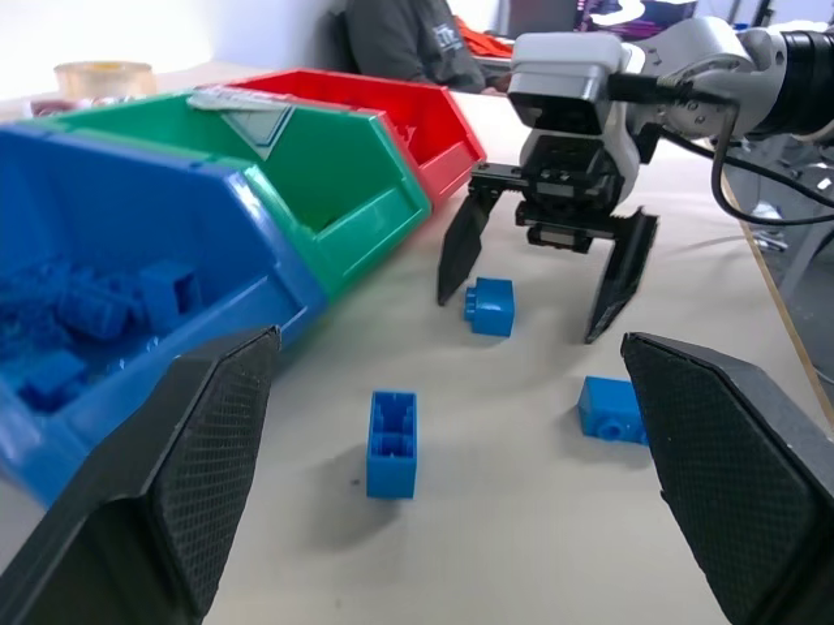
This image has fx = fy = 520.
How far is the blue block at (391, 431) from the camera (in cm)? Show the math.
Physical size ≈ 3.6 cm
Edges: (391, 392), (391, 498)
Size in the image = 498 - 392 = 106 px
Distance = focal length * physical size / size in the image = 520 * 3.6 / 106 = 17.7 cm
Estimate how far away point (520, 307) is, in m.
0.28
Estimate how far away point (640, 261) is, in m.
0.26
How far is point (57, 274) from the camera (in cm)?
25.4
